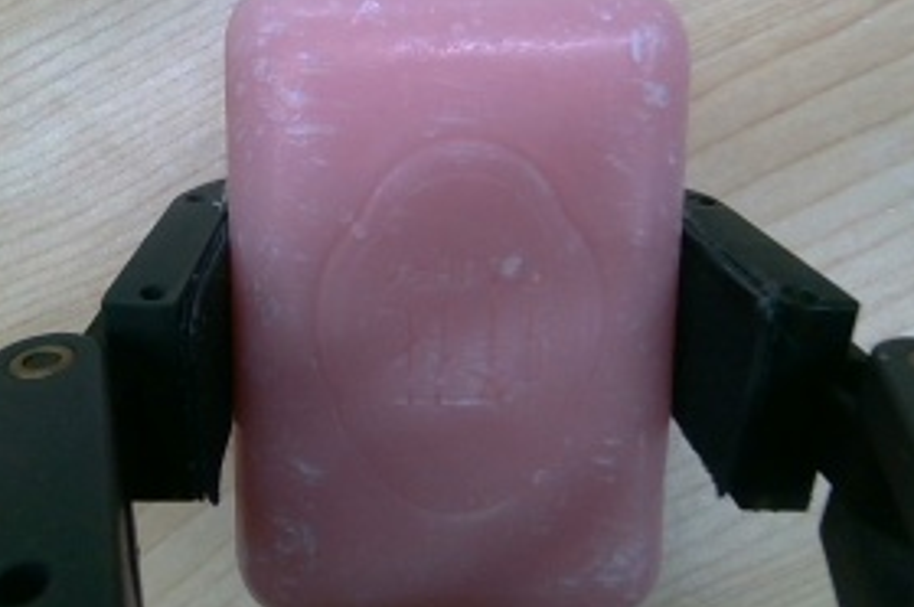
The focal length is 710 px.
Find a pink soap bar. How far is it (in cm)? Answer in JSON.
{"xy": [458, 112], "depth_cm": 6.7}
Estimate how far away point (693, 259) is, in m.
0.08
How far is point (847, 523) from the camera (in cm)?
6.6
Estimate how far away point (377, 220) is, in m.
0.07
